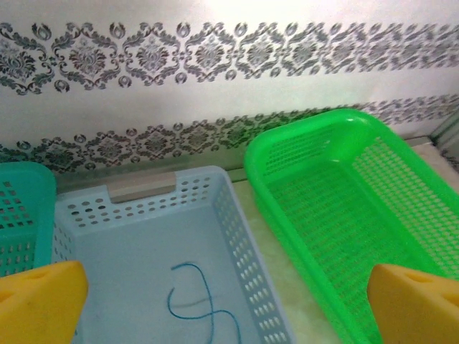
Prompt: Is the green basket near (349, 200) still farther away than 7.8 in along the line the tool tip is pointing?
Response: Yes

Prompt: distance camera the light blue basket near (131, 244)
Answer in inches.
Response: From where the picture was taken, the light blue basket near (131, 244) is about 14.6 in away.

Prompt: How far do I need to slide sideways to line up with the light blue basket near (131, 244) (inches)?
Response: The left/right displacement of the light blue basket near (131, 244) relative to the tool tip is 4.9 in left.

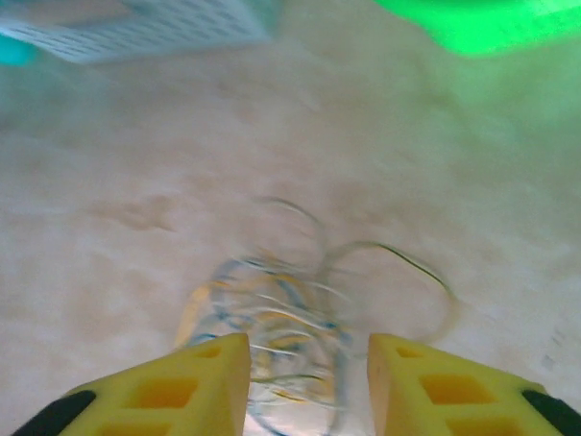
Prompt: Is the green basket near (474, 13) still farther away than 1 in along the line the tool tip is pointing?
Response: Yes

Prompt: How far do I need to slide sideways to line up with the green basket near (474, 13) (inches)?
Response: The left/right displacement of the green basket near (474, 13) relative to the tool tip is 2.3 in right.

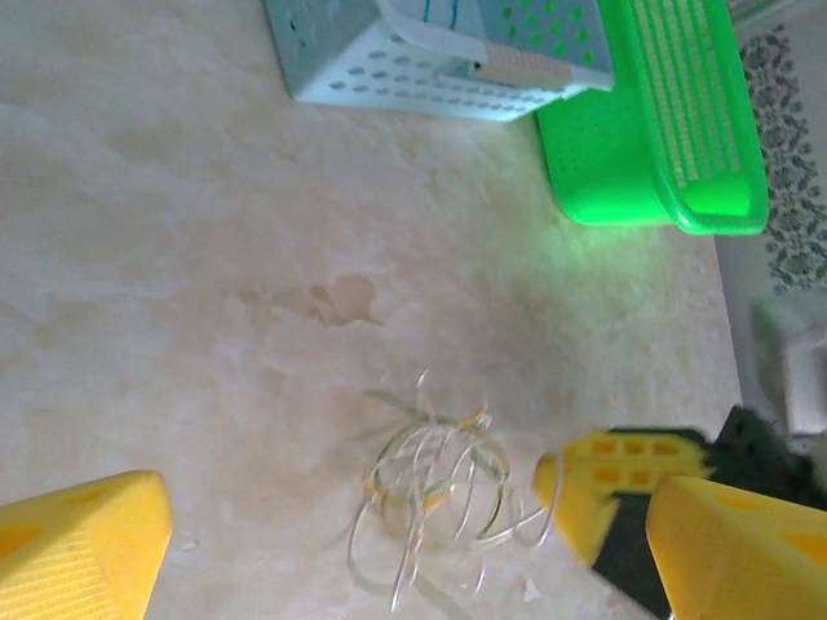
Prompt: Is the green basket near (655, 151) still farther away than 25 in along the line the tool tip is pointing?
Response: No

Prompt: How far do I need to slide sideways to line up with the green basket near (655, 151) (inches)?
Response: The left/right displacement of the green basket near (655, 151) relative to the tool tip is 6.0 in right.

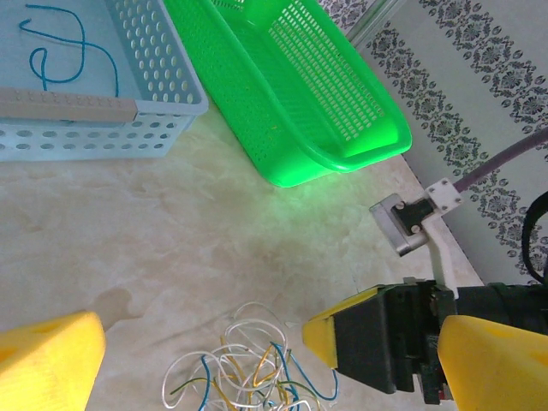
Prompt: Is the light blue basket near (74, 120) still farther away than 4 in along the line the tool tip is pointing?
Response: Yes

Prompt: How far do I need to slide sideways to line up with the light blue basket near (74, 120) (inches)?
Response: The left/right displacement of the light blue basket near (74, 120) relative to the tool tip is 5.0 in left.

